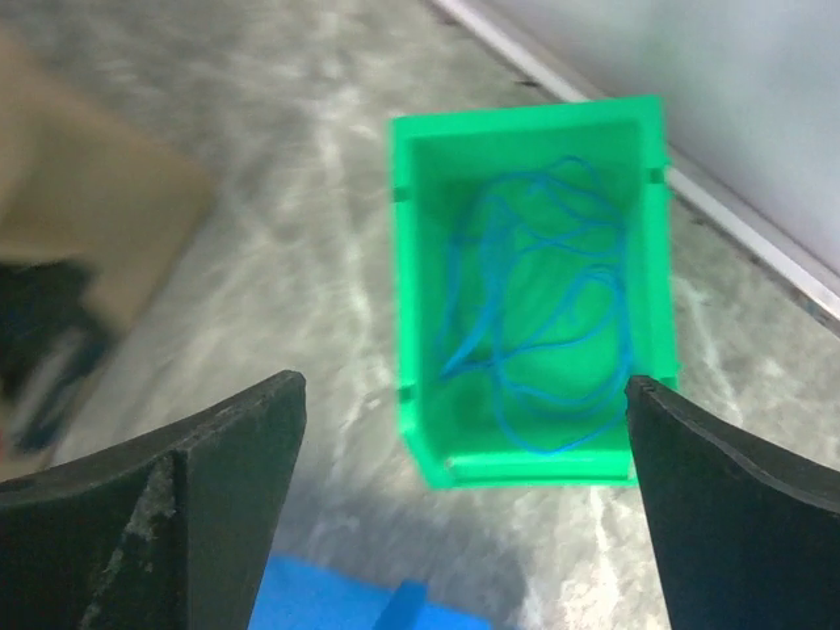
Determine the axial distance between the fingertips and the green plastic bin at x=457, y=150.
15.2 cm more.
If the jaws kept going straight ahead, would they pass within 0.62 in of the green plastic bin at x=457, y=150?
No
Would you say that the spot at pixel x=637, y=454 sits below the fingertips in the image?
Yes.
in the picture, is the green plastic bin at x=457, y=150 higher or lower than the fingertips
In the picture, the green plastic bin at x=457, y=150 appears higher than the fingertips.
